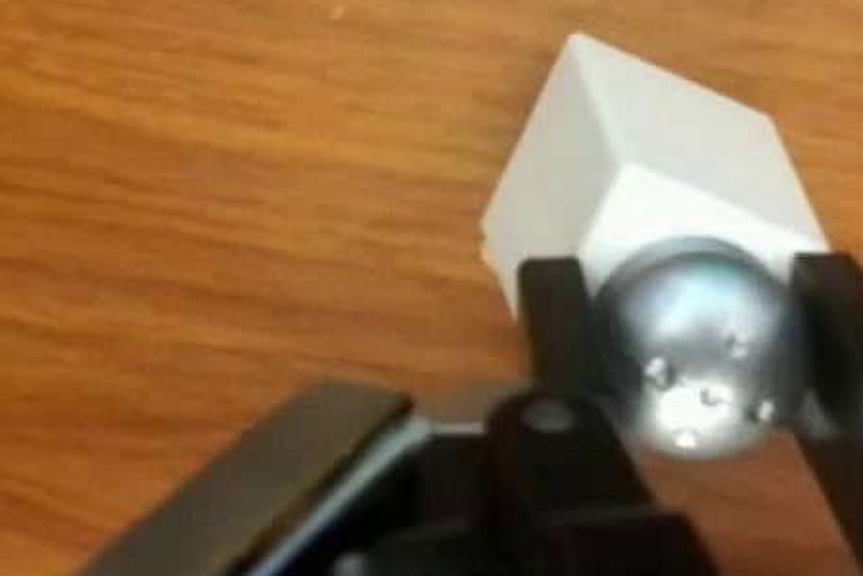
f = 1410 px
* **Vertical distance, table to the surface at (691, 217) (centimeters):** 6.3
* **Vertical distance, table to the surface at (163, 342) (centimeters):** 0.0
